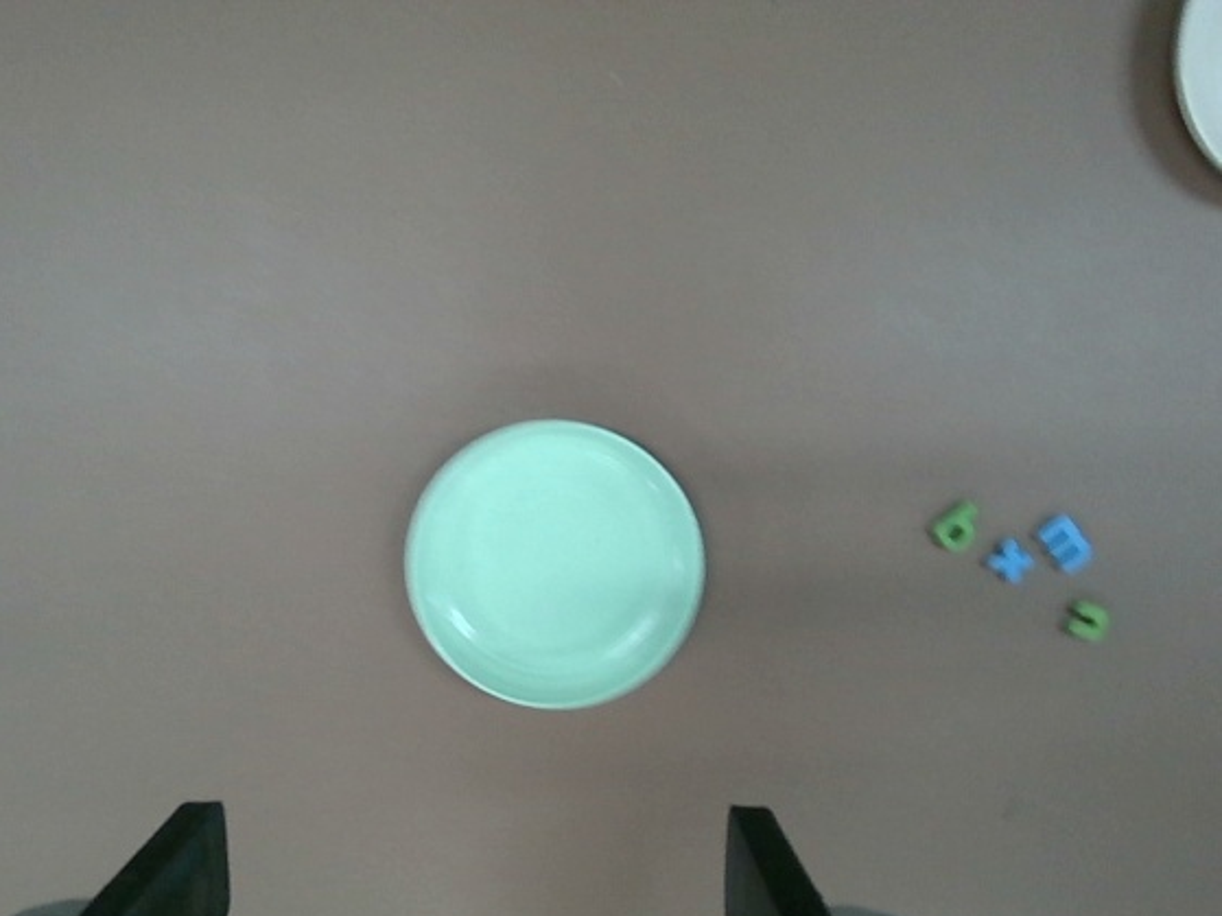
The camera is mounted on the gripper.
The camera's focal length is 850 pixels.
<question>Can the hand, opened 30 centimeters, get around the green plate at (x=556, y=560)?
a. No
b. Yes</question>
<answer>b.</answer>
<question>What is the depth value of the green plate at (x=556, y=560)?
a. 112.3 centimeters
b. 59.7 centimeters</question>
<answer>b.</answer>
